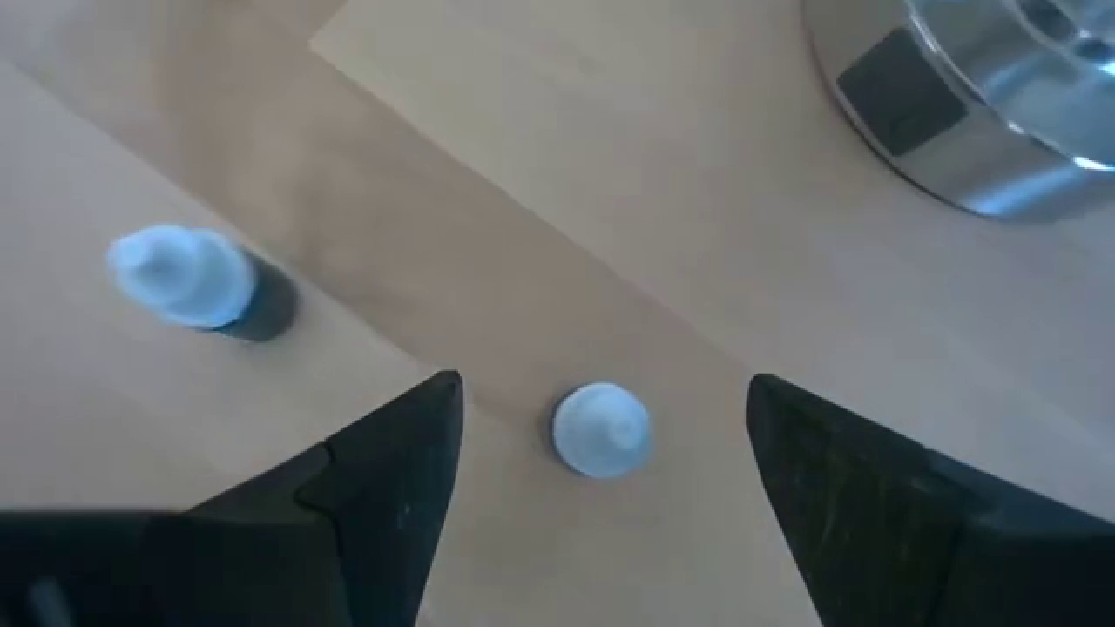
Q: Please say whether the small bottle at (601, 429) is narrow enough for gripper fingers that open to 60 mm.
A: Yep.
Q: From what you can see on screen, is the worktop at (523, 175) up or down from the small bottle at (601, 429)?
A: Up.
